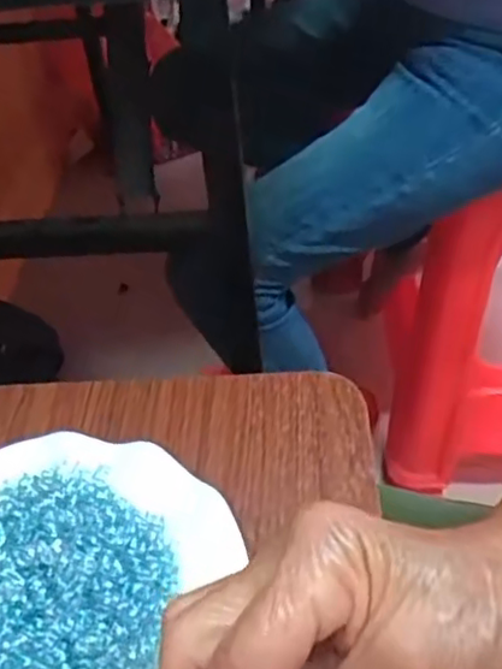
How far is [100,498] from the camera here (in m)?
0.356

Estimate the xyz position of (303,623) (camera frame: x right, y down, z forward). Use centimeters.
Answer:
(1.4, 7.6, 19.9)

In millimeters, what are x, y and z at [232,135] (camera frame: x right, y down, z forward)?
(-15, -160, 571)

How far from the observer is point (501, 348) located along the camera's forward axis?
1449 millimetres

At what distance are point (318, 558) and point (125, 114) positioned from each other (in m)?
0.437

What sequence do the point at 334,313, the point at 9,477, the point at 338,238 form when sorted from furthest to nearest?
1. the point at 334,313
2. the point at 338,238
3. the point at 9,477

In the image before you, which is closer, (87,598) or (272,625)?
(272,625)

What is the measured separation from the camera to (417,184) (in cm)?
62.7

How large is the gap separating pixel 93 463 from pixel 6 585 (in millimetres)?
74

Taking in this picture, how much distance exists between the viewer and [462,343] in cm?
83.2

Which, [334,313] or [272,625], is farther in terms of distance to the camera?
[334,313]

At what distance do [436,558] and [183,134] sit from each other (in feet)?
1.414

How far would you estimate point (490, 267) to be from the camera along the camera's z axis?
77.4 cm

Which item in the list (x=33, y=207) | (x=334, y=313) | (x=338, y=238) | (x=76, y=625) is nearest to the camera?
(x=76, y=625)

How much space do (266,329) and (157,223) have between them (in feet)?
0.551

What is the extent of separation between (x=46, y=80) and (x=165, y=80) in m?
0.872

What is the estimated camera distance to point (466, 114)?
61.0 cm

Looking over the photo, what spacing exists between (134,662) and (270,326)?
1.477ft

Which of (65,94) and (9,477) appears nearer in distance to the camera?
(9,477)

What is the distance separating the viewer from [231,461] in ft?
1.304

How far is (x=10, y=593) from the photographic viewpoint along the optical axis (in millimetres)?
313

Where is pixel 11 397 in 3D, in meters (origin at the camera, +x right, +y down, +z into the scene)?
(-0.144, 0.037, 0.437)

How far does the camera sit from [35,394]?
1.435ft
